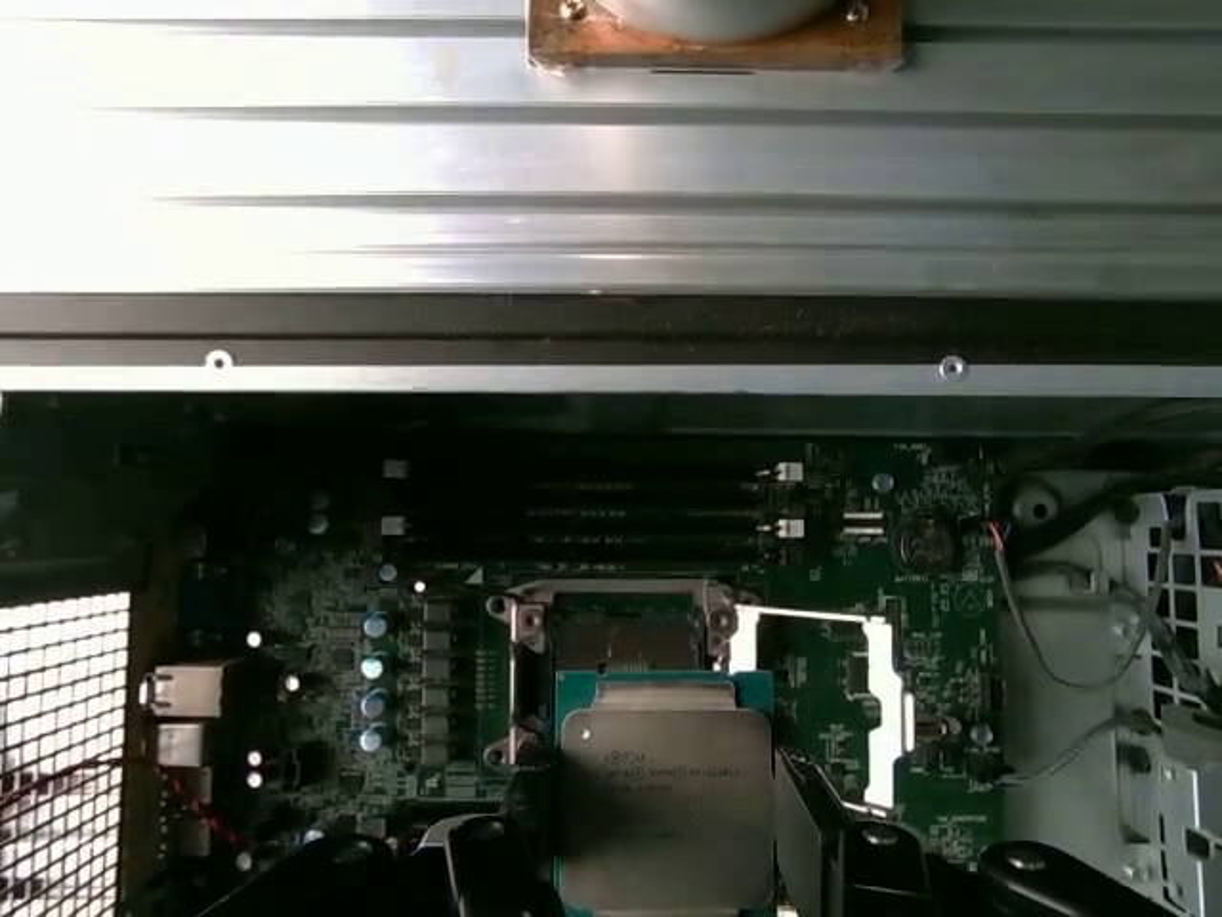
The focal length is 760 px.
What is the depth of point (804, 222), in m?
0.318
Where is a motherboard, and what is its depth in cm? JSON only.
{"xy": [413, 587], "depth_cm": 28.3}
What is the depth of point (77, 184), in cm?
31.4
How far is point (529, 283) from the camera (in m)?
0.315
